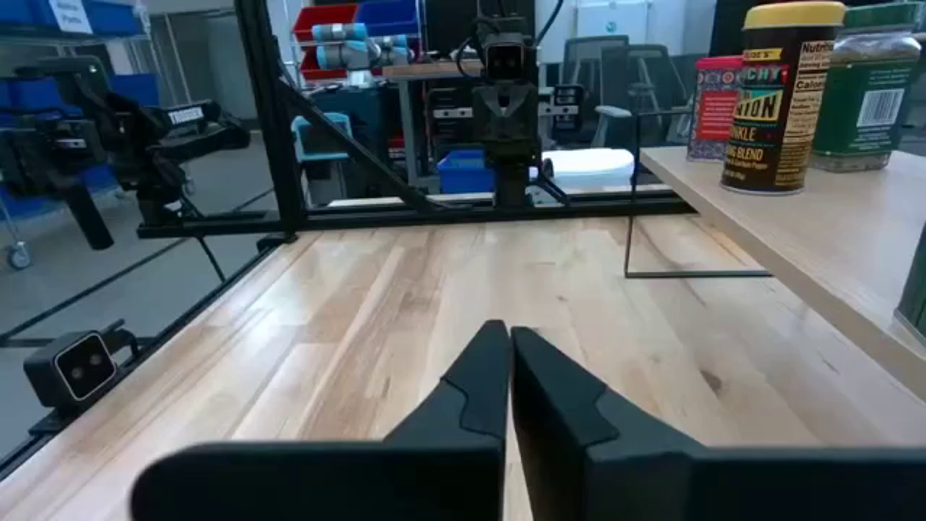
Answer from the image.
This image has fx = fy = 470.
Fingers up or down in cam image for the green-lidded jar seen at x=876, y=49 = up
the green-lidded jar seen at x=876, y=49 lateral offset from the fingertips = 259 mm right
the green-lidded jar seen at x=876, y=49 depth along approach from fingertips = 240 mm
